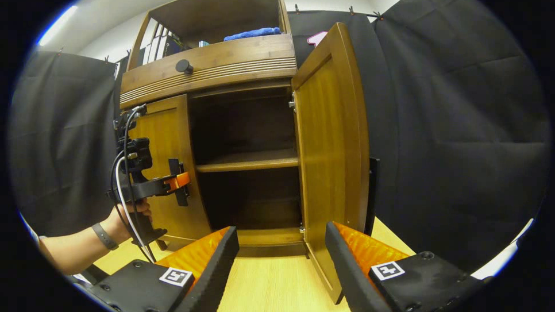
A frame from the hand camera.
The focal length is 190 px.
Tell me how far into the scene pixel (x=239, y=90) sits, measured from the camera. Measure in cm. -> 42.3 cm.
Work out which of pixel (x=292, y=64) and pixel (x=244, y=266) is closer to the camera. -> Pixel (x=292, y=64).
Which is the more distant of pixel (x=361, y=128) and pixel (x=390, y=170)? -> Pixel (x=390, y=170).
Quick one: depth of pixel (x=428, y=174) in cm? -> 74.6 cm.
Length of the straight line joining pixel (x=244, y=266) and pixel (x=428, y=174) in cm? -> 101.3 cm.
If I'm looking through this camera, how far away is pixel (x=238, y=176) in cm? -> 87.2 cm.
